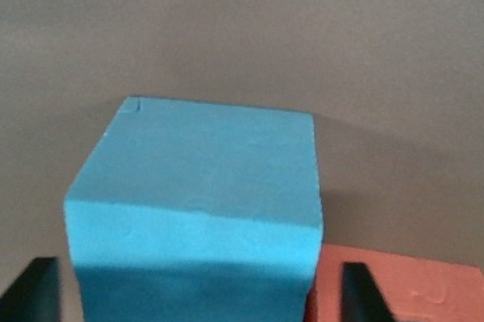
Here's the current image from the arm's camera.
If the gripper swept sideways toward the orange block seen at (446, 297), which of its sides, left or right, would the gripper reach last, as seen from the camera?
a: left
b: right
b

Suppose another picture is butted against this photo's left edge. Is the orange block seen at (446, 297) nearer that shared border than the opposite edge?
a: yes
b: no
b

